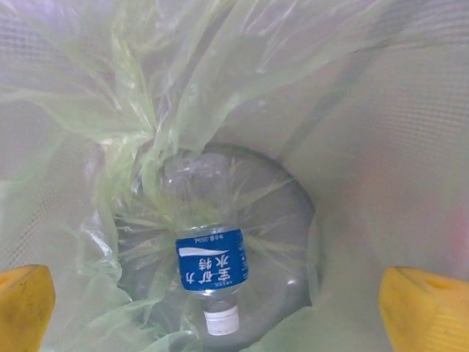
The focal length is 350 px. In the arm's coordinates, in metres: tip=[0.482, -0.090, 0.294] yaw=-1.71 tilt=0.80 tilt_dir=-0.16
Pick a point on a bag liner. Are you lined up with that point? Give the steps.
Bag liner: pixel (150, 47)
Going straight down, the gripper lands at: (211, 258)
Error right in the image ≈ -0.032 m
Error up in the image ≈ 0.100 m
Image right, in the arm's axes = (cos(yaw), sin(yaw)) = (cos(-1.71), sin(-1.71)) = (-0.139, -0.990)
Image up, in the arm's axes = (-sin(yaw), cos(yaw)) = (0.990, -0.139)
Move = error right * image right + error up * image up = -0.032 * (-0.139, -0.990) + 0.100 * (0.990, -0.139) = (0.103, 0.018) m
Goal = tip + move = (0.482, -0.090) + (0.103, 0.018) = (0.585, -0.072) m
Length of the move = sqrt(0.103^2 + 0.018^2) = 0.105 m
Lined up (within 0.02 m)? 0.105 >= 0.02, so no
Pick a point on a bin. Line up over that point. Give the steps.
Bin: pixel (405, 118)
Going straight down, the gripper lands at: (211, 258)
Error right in the image ≈ 0.095 m
Error up in the image ≈ 0.069 m
Image right, in the arm's axes = (cos(yaw), sin(yaw)) = (cos(-1.71), sin(-1.71)) = (-0.139, -0.990)
Image up, in the arm's axes = (-sin(yaw), cos(yaw)) = (0.990, -0.139)
Move = error right * image right + error up * image up = 0.095 * (-0.139, -0.990) + 0.069 * (0.990, -0.139) = (0.055, -0.104) m
Goal = tip + move = (0.482, -0.090) + (0.055, -0.104) = (0.537, -0.194) m
Length of the move = sqrt(0.055^2 + (-0.104)^2) = 0.118 m
Lined up before the move (within 0.02 m)? 0.118 >= 0.02, so no
